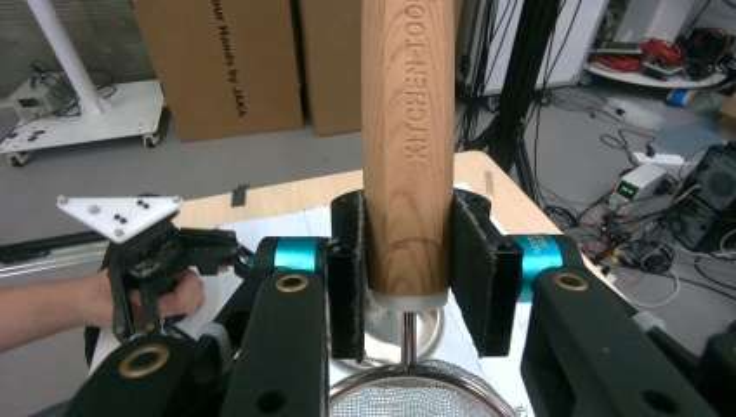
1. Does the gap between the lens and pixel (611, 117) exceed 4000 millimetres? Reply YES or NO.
NO
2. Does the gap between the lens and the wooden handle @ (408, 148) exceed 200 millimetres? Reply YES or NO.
NO
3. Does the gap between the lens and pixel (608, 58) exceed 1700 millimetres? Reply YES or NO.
YES
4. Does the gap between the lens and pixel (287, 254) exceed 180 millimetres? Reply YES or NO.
NO
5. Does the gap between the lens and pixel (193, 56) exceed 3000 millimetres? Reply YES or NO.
NO
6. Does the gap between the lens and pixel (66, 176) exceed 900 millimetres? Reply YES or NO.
YES
